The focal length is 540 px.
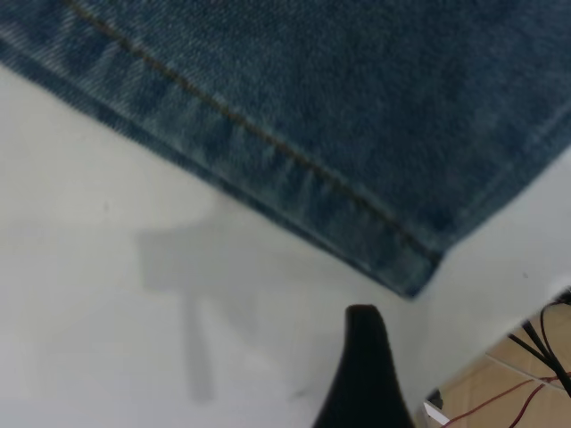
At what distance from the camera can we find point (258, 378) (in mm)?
153

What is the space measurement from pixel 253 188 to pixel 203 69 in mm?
30

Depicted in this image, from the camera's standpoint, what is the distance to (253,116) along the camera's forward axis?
126mm

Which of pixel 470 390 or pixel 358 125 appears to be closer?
pixel 358 125

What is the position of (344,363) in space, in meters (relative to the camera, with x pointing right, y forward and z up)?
(0.010, 0.100, -0.026)

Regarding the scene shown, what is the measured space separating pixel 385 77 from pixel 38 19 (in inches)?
2.98

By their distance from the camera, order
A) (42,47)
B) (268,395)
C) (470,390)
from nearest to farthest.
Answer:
(42,47), (268,395), (470,390)

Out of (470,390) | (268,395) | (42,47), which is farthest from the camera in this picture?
(470,390)

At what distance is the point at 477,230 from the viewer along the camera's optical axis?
0.139 m

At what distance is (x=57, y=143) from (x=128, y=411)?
3.02 inches

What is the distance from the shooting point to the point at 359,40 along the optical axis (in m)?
0.122

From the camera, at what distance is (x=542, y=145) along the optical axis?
130mm

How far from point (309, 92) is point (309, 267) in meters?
0.046

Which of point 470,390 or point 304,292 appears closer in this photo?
point 304,292

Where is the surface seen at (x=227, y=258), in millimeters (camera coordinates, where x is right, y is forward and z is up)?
(-16, 141, -10)

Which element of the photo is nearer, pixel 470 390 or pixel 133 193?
pixel 133 193

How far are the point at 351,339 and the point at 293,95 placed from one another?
5.6 cm

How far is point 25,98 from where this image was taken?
0.123m

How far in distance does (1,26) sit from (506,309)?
14.1cm

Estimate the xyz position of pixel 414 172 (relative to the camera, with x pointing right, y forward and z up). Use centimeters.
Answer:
(3.0, 13.1, 1.1)

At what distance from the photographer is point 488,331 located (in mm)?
153

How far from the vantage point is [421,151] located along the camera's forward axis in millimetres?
130

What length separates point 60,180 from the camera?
13.0 cm
